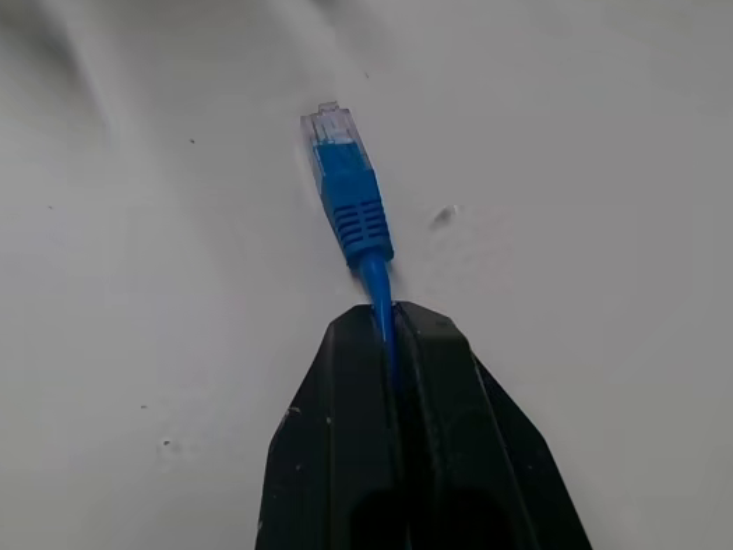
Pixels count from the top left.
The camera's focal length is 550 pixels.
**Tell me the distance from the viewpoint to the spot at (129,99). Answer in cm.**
13.8 cm

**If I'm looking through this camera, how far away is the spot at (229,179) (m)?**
0.129 m

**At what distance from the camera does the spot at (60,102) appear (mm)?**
134 mm

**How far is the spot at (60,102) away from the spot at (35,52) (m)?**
0.021 m

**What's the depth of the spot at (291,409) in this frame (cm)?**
7.1 cm

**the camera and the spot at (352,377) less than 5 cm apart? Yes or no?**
no

